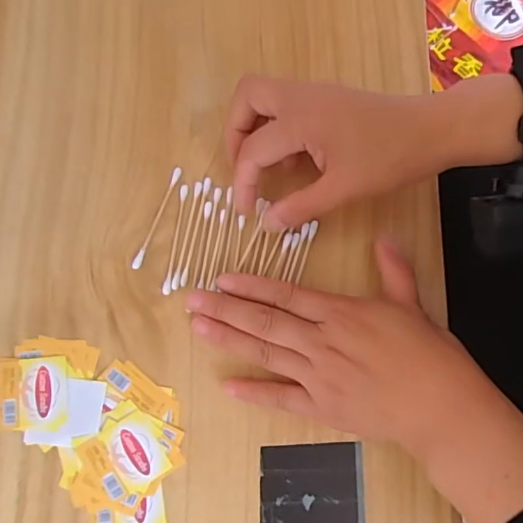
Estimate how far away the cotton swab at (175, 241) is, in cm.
31.5
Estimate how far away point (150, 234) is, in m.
0.316
